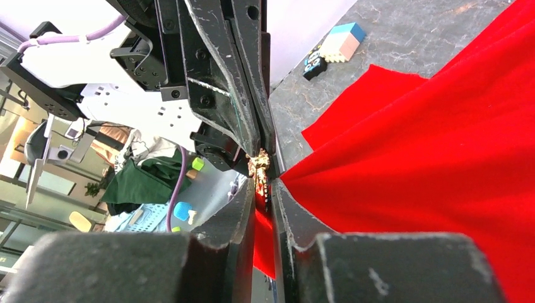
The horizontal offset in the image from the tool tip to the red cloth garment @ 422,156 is 0.146 m to the right.
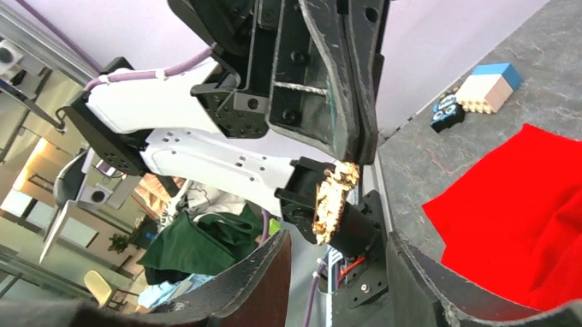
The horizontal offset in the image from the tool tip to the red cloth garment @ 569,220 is 0.182 m to the right.
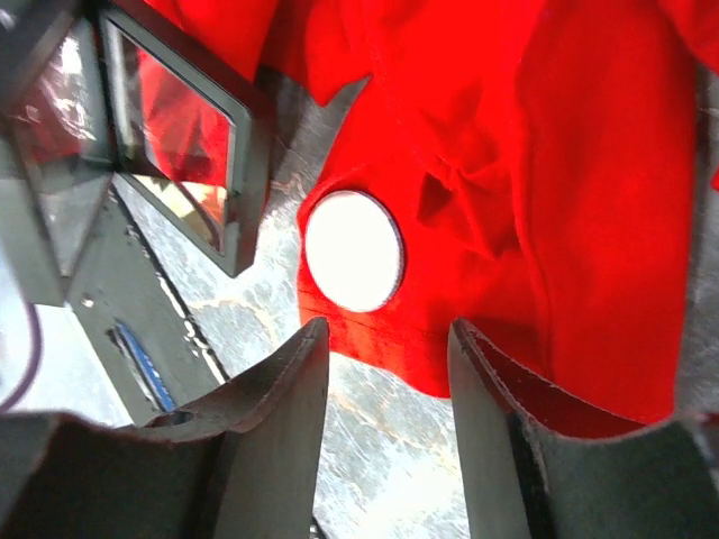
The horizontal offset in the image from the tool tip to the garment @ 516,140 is 0.025 m to the right.
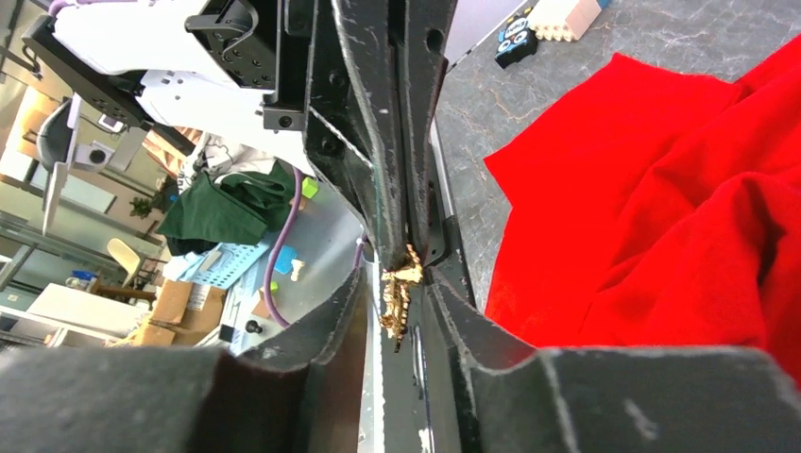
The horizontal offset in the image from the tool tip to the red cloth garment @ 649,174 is 0.166 m to the right.
